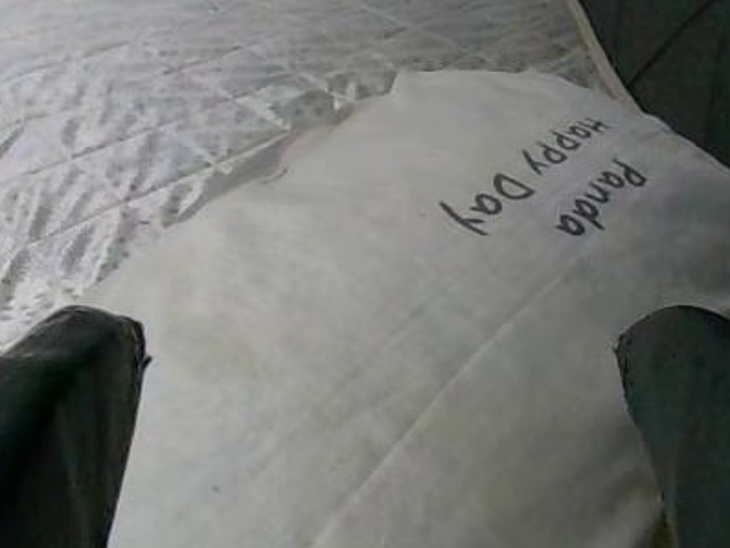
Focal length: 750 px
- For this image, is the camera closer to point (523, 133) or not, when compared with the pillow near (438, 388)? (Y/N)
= N
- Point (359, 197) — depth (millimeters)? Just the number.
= 406
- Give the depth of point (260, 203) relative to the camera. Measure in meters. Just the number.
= 0.423
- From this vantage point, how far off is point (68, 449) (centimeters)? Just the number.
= 7.4
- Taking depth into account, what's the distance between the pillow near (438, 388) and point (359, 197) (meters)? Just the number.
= 0.130
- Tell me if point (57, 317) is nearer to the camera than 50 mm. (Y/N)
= N
